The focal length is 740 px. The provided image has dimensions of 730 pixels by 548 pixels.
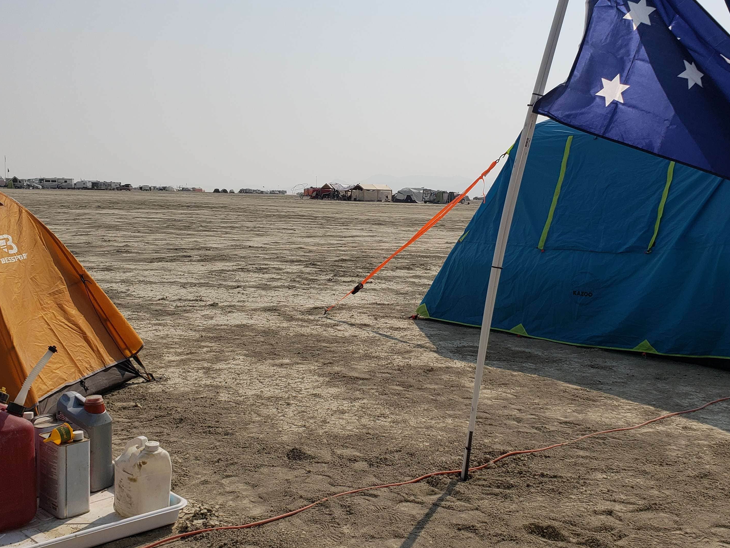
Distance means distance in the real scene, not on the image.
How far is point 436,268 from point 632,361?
26.7 feet

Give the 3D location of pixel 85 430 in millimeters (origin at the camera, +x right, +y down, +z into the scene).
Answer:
(-1550, 864, 4143)

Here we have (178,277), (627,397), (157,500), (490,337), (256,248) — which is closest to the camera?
(157,500)

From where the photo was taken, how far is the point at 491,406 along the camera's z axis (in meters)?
6.34

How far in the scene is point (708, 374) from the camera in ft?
25.0

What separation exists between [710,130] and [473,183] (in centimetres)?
440

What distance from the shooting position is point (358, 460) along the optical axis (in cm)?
496

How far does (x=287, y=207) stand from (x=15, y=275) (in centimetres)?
4611

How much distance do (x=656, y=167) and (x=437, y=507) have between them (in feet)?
19.1

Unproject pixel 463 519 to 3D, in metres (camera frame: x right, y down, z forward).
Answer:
(0.54, 1.35, 4.15)

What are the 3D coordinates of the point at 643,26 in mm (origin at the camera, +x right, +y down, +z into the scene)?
(1666, -1482, 4369)

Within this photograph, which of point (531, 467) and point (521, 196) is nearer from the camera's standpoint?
point (531, 467)

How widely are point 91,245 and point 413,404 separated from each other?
14284 mm

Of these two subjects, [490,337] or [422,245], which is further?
[422,245]

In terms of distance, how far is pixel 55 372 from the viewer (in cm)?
563

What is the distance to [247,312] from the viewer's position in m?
10.1

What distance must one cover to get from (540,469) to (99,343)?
12.2 feet

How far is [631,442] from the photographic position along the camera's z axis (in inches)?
217

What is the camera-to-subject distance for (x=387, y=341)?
8.59 meters

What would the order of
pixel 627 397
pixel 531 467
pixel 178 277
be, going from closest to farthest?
1. pixel 531 467
2. pixel 627 397
3. pixel 178 277

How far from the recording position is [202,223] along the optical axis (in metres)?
29.9

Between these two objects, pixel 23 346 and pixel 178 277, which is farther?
pixel 178 277

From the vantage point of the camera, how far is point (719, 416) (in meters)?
6.21
